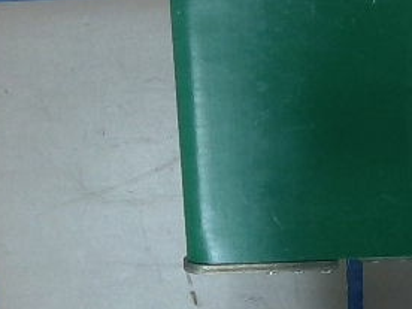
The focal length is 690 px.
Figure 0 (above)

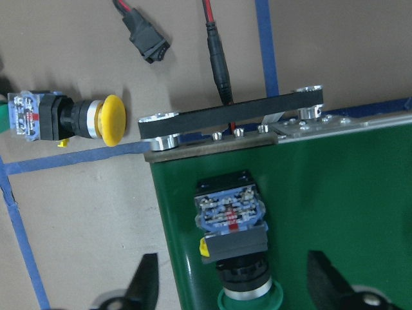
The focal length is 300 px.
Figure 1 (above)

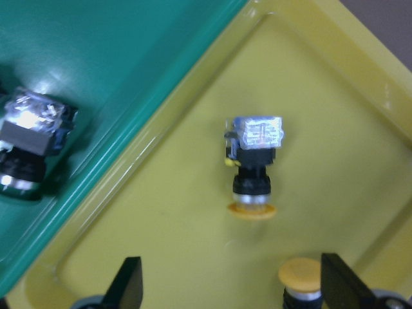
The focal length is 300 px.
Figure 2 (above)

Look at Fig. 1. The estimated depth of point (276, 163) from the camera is 179 mm.
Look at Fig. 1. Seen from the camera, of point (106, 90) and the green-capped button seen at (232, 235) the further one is point (106, 90).
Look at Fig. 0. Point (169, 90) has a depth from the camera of 423 mm.
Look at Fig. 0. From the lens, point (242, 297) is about 439 mm away.
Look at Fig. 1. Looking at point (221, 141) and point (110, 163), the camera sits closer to point (221, 141).
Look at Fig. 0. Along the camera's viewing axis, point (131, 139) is 431 mm out.
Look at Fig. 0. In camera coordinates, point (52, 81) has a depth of 430 mm.
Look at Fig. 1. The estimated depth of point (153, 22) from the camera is 228 mm.
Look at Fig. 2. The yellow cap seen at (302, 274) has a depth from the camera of 229 mm.
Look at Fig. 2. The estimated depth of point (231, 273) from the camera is 257 mm.
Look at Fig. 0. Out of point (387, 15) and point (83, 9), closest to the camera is point (387, 15).
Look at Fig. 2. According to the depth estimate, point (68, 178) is 231 mm from the camera.
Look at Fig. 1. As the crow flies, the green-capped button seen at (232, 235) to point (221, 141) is 55 mm.
